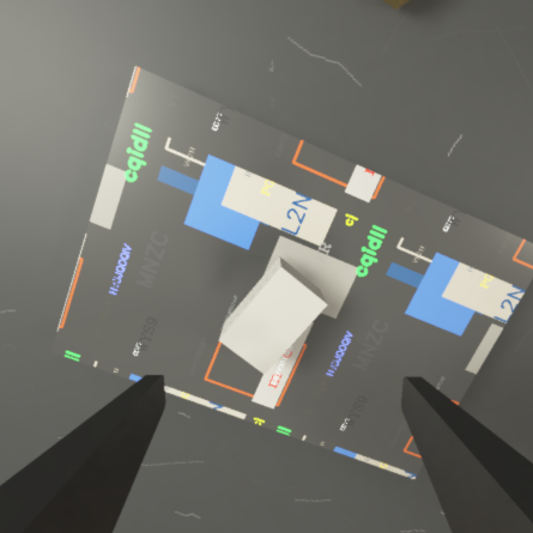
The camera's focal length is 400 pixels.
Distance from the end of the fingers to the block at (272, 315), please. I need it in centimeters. 4.8 centimeters
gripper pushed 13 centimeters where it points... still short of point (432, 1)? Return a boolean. false
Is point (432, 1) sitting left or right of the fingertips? right
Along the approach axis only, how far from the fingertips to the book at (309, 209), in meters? 0.071 meters
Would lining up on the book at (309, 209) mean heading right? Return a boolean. true
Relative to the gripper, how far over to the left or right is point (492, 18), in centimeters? right: 9.4 centimeters
